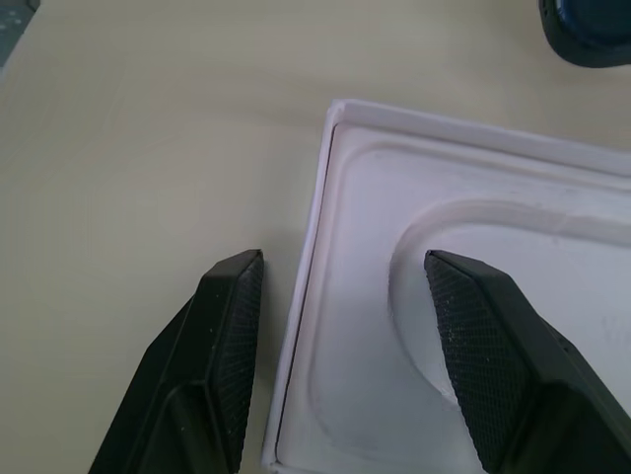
<question>depth check: the surface at column 300, row 391 beyond the surface at column 450, row 181?</question>
<answer>No.</answer>
<question>How much farther away does the surface at column 363, row 412 sit than the surface at column 146, row 382?</question>
<answer>It's 2.8 centimetres farther away.</answer>
<question>How far is the box at column 354, row 325 from where the picture was taken?</question>
<answer>The box at column 354, row 325 sits about 9.6 centimetres away.</answer>
